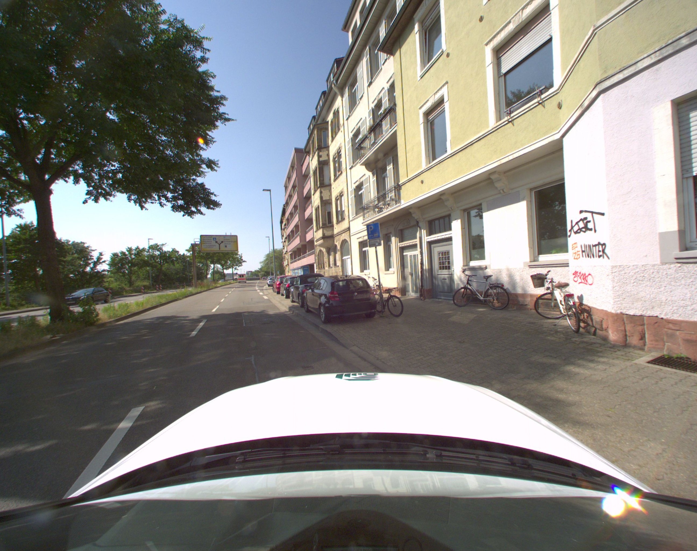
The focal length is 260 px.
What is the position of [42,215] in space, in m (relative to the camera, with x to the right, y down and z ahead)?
(-10.74, -1.98, 9.00)

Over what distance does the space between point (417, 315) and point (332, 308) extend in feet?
8.63

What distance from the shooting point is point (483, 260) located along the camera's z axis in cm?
891

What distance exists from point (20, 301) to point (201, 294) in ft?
46.0

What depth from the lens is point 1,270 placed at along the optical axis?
24.9m

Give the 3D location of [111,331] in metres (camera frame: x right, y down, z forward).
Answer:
(-8.18, 1.91, 8.82)

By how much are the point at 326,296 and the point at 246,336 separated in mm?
2452

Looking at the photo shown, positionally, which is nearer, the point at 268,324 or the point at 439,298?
the point at 268,324

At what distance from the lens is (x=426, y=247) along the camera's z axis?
1130 cm

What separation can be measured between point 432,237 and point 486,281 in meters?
3.30

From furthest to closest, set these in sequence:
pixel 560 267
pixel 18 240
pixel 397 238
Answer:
pixel 18 240 → pixel 397 238 → pixel 560 267

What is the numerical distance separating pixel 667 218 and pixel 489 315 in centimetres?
399

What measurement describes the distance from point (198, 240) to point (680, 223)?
128ft

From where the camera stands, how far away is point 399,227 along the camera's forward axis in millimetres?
13096

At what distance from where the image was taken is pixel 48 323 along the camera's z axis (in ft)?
29.7

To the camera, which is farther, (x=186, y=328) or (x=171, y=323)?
(x=171, y=323)

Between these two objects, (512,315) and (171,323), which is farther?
(171,323)

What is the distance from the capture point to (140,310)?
13491mm

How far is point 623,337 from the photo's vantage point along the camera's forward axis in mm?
4112

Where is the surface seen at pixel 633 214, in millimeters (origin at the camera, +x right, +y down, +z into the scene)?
(4247, -888, 3956)

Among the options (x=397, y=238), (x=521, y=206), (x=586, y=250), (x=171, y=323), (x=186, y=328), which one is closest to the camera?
(x=586, y=250)

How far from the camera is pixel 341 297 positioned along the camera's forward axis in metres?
7.55

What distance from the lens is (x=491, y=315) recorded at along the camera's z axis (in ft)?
23.3
